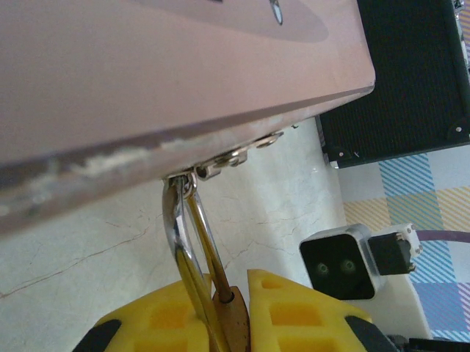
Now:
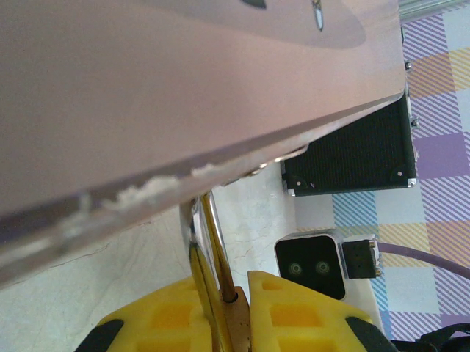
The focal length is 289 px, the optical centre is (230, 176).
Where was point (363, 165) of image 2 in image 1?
[413, 125]
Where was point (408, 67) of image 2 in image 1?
[460, 5]
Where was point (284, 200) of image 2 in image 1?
[327, 174]
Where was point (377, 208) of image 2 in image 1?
[432, 172]
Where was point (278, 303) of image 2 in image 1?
on the gripper
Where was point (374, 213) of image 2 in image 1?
[429, 178]
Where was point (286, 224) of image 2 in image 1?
[332, 198]
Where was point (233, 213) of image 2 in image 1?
[274, 190]
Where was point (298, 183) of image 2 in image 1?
[341, 154]
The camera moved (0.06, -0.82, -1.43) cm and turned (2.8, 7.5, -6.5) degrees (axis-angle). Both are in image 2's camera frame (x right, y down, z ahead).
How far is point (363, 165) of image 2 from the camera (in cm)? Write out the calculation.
Match in image 1: (413, 125)
Lens distortion: small
Without the rotation = (413, 125) rotated by (-2.8, -7.5, 6.5) degrees = (366, 160)
Shift in y = 160 - 165 = -5 px, too small to triangulate
Depth by eye: about 47.1 cm
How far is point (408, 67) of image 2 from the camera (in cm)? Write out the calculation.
Match in image 1: (460, 5)
Lens distortion: small
Without the rotation = (460, 5) rotated by (-2.8, -7.5, 6.5) degrees = (414, 59)
Shift in y = 59 - 67 = -8 px, too small to triangulate
Depth by eye: about 62.7 cm
